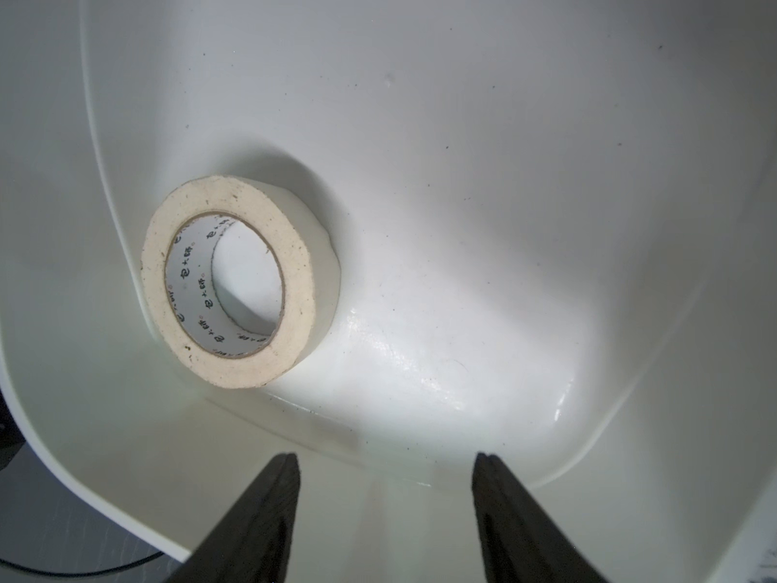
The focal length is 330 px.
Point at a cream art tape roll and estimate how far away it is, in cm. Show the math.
Position in the image: (236, 357)
Opposite edges: (173, 191), (301, 359)
Size in pixels = sqrt((301 - 173)^2 + (359 - 191)^2) = 211 px
True size: about 10.6 cm
Depth = focal length * true size / size in pixels = 330 * 10.6 / 211 = 16.6 cm
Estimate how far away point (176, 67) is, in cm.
20.0
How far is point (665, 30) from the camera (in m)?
0.15
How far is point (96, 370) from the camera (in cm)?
19.3
